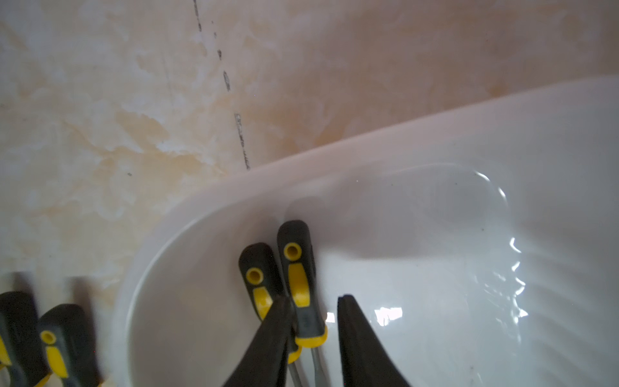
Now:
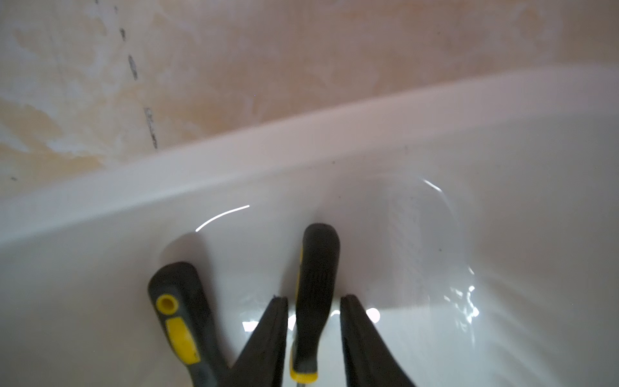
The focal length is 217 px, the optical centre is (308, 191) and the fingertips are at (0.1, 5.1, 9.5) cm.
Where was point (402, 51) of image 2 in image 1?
[454, 58]
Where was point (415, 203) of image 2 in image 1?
[460, 186]
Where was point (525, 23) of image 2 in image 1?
[567, 28]
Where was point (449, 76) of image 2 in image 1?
[496, 77]
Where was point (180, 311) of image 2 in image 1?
[264, 281]
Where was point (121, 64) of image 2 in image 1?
[217, 78]
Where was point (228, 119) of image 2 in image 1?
[303, 120]
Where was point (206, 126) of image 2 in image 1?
[284, 127]
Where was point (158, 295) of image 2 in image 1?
[247, 268]
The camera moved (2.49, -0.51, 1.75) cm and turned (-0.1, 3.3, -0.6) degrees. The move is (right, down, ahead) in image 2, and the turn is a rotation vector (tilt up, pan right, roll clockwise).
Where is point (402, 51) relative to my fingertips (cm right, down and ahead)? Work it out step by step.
In image 1: (454, 58)
Lens distortion: small
With the camera's turn undone = (454, 58) rotated by (0.1, -3.3, 0.6) degrees = (438, 64)
Disparity in x = 438 - 402 = 36 px
Pixels from centre = 438 - 308 = 130 px
Depth = (focal length · move right - pixels from centre · move ahead) / disparity = (217 · 2.49 - 130 · 1.75) / 36 = (540.33 - 227.5) / 36 = 312.83 / 36 = 8.7 cm
Right of the camera ≈ 3.7 cm
Down from the camera ≈ -5.2 cm
Offset = (right, down, depth) - fingertips = (3.7, -5.2, 8.7) - (0.1, 5.1, 9.5) = (3.6, -10.3, -0.8) cm
Between the fingers? no
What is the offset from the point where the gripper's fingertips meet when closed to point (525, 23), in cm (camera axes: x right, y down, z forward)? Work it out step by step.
In image 1: (567, 28)
Lens distortion: small
With the camera's turn undone = (567, 28) rotated by (0.1, -3.3, 0.6) degrees = (540, 40)
Disparity in y = 40 - 23 = 17 px
Pixels from centre = 40 - 191 = -151 px
Depth = (focal length · move down - pixels from centre · move ahead) / disparity = (217 · (-0.51) - (-151) · 1.75) / 17 = (-110.67 - (-264.25)) / 17 = 153.58 / 17 = 9.0 cm
Right of the camera ≈ 9.0 cm
Down from the camera ≈ -6.5 cm
Offset = (right, down, depth) - fingertips = (9.0, -6.5, 9.0) - (0.1, 5.1, 9.5) = (8.9, -11.6, -0.5) cm
Between the fingers? no
